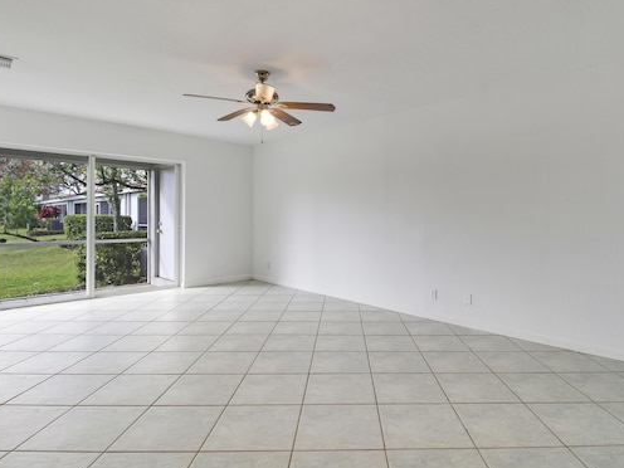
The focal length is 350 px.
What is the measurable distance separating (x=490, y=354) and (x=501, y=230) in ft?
4.21

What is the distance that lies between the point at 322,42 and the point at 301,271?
3.93m

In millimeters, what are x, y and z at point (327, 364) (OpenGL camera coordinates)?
(149, -1114, -3035)

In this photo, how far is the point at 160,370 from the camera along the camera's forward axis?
9.99 ft

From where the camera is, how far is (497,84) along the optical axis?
3400mm

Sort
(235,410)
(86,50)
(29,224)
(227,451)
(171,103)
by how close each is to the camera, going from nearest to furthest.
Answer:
(227,451) < (235,410) < (86,50) < (171,103) < (29,224)

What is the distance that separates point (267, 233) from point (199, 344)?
324 centimetres

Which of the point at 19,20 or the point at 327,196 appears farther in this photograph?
the point at 327,196

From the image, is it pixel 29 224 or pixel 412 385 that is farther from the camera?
pixel 29 224

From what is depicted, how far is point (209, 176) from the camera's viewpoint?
6.42 m

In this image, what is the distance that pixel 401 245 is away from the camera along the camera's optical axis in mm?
4480

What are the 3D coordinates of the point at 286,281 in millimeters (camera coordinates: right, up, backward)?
(-424, -827, -6276)

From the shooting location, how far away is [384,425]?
6.98ft

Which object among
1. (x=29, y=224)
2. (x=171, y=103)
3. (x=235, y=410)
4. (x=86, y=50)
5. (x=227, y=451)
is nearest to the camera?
(x=227, y=451)

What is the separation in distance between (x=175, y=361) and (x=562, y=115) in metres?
4.22

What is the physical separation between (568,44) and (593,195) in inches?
52.8

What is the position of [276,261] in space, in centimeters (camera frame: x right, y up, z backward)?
(-62, -49, -649)

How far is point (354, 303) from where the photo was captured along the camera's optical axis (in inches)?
198

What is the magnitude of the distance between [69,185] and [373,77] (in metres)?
4.76

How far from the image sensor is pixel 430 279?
418 centimetres

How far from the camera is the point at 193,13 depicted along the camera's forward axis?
2412mm

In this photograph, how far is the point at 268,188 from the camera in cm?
658
